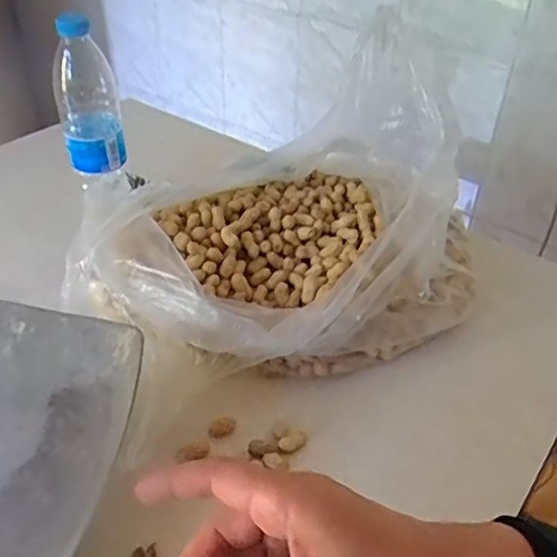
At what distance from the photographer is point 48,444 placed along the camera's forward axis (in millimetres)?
400

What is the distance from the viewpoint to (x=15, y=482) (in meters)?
0.392

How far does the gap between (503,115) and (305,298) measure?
2.274 feet

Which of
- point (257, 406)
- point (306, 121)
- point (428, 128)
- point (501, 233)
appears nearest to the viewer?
point (257, 406)

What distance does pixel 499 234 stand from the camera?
1089 millimetres

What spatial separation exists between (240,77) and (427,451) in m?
1.025

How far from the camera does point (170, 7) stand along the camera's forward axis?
131.7cm

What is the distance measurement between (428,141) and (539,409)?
9.97 inches

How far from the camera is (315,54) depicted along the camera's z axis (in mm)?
1148

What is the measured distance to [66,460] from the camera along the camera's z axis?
393 millimetres

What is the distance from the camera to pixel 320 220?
0.548 meters

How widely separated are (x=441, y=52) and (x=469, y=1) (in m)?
0.102

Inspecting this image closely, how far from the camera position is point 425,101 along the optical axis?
1.690 feet

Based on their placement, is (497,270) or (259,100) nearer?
(497,270)

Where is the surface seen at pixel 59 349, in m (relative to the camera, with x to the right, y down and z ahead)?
(-0.158, 0.051, 0.421)

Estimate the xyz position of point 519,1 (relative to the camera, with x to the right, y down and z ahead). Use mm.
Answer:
(358, -411, 857)

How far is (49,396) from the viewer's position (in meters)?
0.411

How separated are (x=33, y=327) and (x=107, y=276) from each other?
0.249 ft

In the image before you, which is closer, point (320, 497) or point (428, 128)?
point (320, 497)

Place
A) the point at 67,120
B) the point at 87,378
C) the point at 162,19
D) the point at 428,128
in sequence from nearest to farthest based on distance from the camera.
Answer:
1. the point at 87,378
2. the point at 428,128
3. the point at 67,120
4. the point at 162,19

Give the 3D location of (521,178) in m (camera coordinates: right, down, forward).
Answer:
(0.427, -0.176, 1.016)

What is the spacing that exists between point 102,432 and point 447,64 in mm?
875

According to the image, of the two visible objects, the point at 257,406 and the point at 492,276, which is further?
the point at 492,276
